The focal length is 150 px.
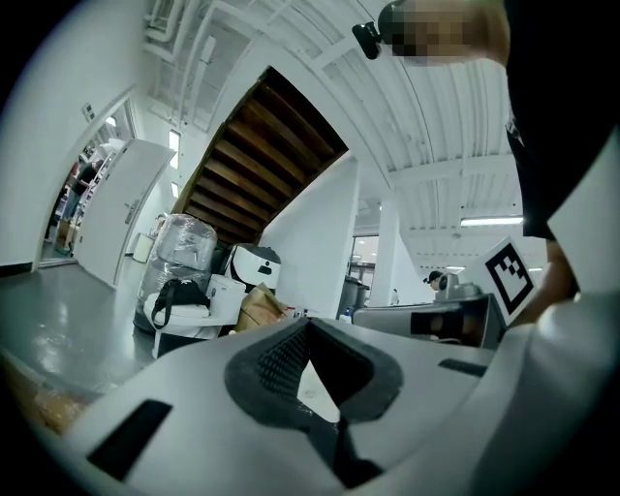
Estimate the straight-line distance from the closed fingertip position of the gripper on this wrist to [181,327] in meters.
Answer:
1.09

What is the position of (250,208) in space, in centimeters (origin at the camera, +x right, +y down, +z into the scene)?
(-87.7, -57.0, 206.6)

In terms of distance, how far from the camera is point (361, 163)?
5.307 feet

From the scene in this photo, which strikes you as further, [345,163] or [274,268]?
[345,163]

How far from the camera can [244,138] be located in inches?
50.94

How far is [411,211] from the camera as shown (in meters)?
2.54

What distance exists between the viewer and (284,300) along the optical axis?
162.7 cm

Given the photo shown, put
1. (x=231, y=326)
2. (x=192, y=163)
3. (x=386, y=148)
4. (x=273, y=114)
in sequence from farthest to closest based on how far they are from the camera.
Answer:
(x=192, y=163) → (x=386, y=148) → (x=273, y=114) → (x=231, y=326)

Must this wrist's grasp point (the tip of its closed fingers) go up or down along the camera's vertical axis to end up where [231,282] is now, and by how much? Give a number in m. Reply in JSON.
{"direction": "down", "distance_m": 0.216}

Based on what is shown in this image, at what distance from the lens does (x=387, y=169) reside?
6.099 feet

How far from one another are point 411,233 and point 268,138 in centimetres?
356.2

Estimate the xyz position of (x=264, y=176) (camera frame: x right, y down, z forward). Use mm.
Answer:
(-564, -897, 1725)

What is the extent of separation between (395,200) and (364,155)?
0.93 m

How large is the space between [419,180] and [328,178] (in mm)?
1256

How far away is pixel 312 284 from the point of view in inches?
56.48

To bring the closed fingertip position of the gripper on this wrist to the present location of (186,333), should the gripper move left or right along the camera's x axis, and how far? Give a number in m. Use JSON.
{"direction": "left", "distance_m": 0.828}

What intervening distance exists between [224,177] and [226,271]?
1155 millimetres

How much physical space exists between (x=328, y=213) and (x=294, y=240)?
56.9cm

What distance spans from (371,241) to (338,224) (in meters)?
7.07

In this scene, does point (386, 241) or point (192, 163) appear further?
point (192, 163)

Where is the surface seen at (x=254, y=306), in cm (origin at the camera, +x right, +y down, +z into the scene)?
(-42.5, 46.7, 105.1)

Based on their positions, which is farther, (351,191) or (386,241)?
(386,241)

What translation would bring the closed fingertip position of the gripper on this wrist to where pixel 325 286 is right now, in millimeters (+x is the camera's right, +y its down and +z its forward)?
(140, 314, 1211)

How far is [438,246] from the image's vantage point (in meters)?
3.35

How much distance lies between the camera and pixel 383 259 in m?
1.86

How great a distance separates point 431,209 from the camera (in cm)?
226.0

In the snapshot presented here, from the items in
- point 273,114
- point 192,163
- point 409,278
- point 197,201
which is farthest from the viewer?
point 409,278
